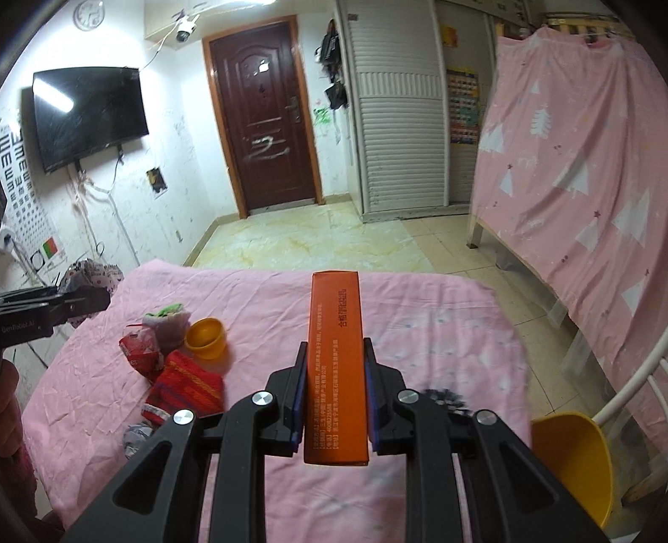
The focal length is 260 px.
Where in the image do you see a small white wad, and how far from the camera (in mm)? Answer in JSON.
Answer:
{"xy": [136, 434], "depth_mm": 119}

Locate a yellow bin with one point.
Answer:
(571, 458)

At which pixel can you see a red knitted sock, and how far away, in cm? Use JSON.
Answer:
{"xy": [189, 388], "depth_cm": 16.0}

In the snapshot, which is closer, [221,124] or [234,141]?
[221,124]

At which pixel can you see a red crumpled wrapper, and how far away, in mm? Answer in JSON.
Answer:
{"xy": [140, 350], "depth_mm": 169}

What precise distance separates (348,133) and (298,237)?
94.0 centimetres

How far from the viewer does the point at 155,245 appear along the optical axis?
1461 mm

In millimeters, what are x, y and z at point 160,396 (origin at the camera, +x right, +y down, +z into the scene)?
(-131, 92, 147)

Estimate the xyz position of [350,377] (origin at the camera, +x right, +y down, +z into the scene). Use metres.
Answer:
(0.006, 0.041, 0.094)

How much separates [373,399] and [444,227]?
82.47 inches

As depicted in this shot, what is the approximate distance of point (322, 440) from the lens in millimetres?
78

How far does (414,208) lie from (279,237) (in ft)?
3.769

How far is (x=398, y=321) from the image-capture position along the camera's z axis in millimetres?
230

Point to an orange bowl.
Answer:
(206, 338)

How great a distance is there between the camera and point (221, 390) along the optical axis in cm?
17.8

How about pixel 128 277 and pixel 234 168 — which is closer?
pixel 128 277

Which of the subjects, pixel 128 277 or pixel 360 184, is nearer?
pixel 128 277

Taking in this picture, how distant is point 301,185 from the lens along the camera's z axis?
2.514 meters

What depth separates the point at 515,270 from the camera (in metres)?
1.359

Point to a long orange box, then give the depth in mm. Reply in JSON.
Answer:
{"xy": [337, 360], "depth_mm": 99}

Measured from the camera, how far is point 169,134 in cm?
160.1

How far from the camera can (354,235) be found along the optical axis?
1973 mm
